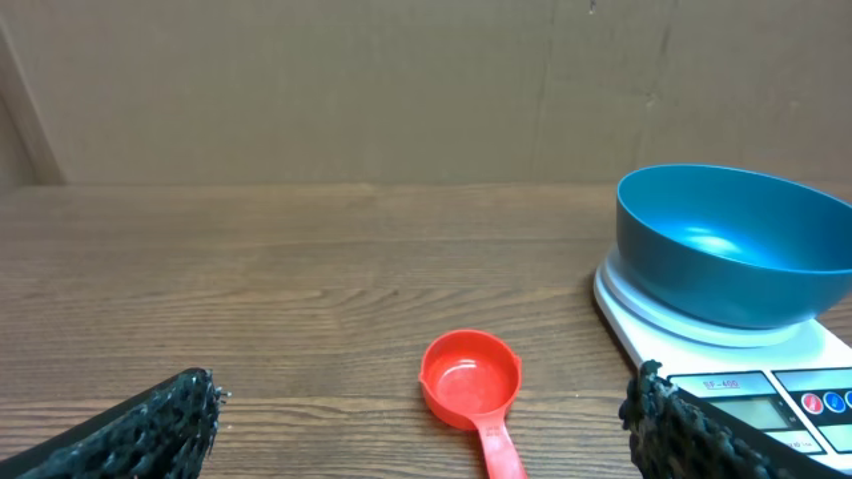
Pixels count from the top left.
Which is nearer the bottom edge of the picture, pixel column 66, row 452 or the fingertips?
Pixel column 66, row 452.
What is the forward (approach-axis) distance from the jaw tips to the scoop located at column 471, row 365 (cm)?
16.5 cm.
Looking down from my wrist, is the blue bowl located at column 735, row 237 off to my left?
No.
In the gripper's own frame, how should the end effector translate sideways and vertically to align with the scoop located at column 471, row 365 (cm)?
3.2 cm right, then 14.2 cm down.
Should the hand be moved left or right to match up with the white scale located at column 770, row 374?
Right.
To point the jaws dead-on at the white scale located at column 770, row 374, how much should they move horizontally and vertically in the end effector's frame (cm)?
23.0 cm right, then 13.5 cm down.
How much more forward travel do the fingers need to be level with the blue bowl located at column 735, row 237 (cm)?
27.5 cm.
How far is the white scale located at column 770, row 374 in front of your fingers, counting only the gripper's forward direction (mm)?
148 mm.
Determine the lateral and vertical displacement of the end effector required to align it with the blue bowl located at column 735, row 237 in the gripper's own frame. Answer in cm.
27.5 cm right, then 9.4 cm down.
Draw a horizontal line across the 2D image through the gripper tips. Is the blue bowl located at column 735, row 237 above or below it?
Above.
